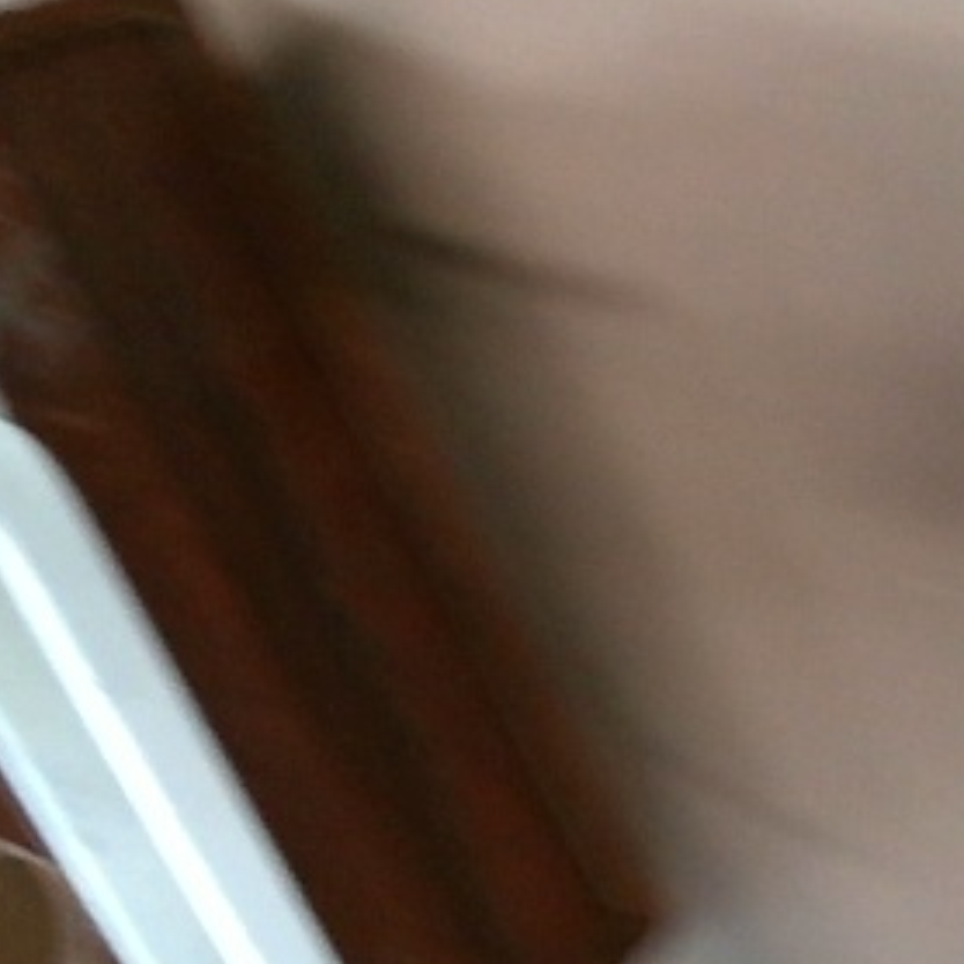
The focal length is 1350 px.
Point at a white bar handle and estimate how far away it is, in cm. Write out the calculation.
Pixel: (105, 757)
Edge pixels: (37, 822), (202, 720)
Size in the image = sqrt((202 - 37)**2 + (822 - 720)**2) = 194 px
Actual size ~ 4.6 cm
Depth = focal length * actual size / size in the image = 1350 * 4.6 / 194 = 32.0 cm
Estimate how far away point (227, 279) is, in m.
0.404
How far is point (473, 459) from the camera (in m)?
0.431
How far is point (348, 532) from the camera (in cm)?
42.7
